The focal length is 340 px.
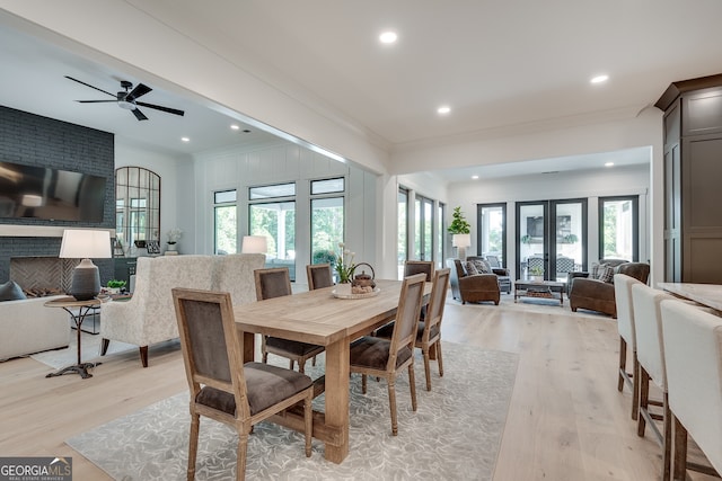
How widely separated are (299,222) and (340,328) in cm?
509

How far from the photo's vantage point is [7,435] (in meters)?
2.04

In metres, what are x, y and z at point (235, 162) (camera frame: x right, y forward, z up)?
(-2.70, 7.40, 1.67)

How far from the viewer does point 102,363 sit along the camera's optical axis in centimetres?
328

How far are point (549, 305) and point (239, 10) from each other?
21.4 ft

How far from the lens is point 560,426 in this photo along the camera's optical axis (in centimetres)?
218

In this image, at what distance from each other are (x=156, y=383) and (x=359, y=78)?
3466 millimetres

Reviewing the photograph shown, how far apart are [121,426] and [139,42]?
258cm

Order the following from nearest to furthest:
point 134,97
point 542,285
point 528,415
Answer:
point 528,415
point 134,97
point 542,285

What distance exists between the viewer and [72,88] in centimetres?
442

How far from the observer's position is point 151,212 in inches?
299

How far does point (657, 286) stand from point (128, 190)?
877 centimetres

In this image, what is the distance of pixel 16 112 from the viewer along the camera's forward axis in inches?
207

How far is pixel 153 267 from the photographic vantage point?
321cm

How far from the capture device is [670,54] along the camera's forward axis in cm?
317

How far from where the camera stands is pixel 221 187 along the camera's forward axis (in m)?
7.56

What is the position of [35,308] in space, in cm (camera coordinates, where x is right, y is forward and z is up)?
(-316, 335, -66)

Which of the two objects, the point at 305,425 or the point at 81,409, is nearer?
the point at 305,425

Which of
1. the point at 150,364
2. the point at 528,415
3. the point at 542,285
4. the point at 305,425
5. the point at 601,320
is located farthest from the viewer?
the point at 542,285

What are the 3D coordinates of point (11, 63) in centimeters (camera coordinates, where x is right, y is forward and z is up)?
(-383, 378, 194)

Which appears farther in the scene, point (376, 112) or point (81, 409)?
point (376, 112)

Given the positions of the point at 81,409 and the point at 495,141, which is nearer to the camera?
the point at 81,409

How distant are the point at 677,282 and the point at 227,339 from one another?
476cm
